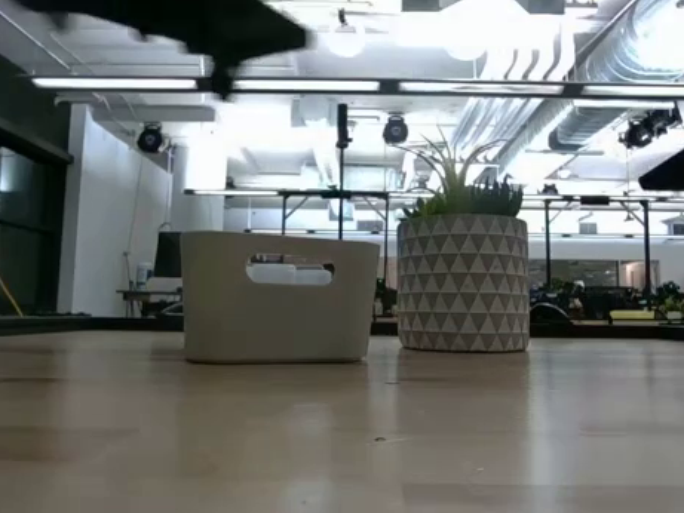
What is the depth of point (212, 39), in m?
0.407
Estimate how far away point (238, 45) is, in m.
0.403
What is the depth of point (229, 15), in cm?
37.1
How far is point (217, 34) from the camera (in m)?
0.379
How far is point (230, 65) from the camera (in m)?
0.416
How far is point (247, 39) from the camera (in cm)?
38.6
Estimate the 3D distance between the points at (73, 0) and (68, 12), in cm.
2.0
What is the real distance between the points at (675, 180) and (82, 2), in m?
0.531
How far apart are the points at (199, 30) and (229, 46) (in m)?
0.039
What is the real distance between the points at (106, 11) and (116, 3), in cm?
1.6
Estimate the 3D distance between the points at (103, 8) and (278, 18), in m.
0.141
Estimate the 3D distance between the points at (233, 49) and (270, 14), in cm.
4.3
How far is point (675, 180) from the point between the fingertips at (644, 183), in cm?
2.9
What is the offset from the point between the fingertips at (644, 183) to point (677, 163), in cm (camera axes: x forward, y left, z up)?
-2.5, -1.6, 1.4
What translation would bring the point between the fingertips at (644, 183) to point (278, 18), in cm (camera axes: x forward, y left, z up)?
-8.2, 34.0, 11.7
